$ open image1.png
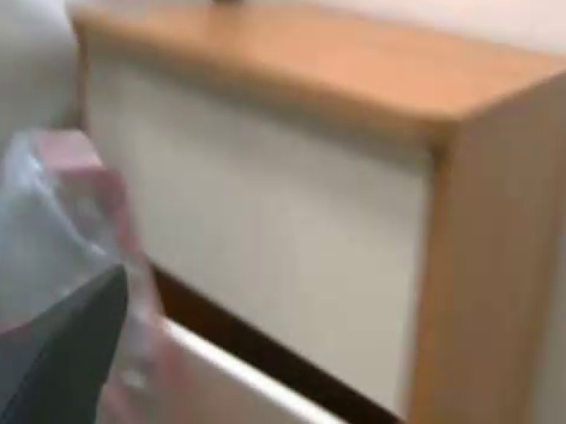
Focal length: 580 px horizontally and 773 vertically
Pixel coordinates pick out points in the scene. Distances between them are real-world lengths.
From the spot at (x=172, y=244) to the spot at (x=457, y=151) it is 11.0in.
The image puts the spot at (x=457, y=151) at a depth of 13.8in.
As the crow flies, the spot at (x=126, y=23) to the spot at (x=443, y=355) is 13.1in.
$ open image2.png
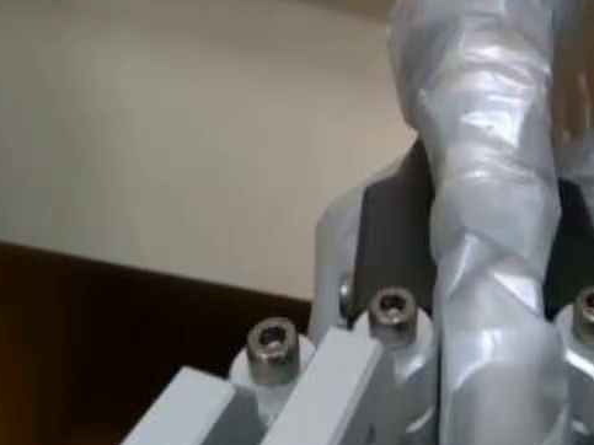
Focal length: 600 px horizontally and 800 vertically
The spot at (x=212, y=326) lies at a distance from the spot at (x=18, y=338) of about 10.9in.
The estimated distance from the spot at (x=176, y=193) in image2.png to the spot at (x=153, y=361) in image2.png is 14.0in.
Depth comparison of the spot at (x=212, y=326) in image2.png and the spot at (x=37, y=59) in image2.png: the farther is the spot at (x=212, y=326) in image2.png.
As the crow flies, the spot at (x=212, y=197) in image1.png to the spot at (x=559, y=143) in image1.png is 13.1in.
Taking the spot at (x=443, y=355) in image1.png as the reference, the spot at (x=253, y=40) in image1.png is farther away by 3.8in.
